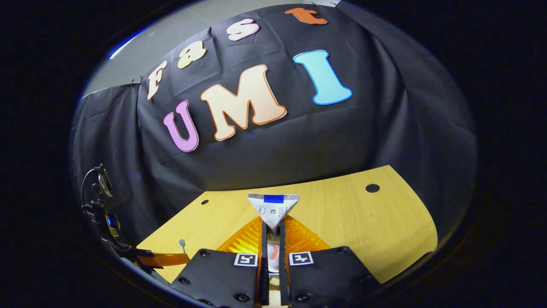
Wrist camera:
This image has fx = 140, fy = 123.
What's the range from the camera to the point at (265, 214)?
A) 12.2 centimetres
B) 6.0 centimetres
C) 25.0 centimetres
A

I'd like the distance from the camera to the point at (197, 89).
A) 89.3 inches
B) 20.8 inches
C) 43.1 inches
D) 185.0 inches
B

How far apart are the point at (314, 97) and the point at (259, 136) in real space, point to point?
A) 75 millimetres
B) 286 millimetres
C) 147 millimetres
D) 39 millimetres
B

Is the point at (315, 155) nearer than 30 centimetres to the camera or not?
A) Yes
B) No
B

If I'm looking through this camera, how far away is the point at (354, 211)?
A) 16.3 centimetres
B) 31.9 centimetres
B

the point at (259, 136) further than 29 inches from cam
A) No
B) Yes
A

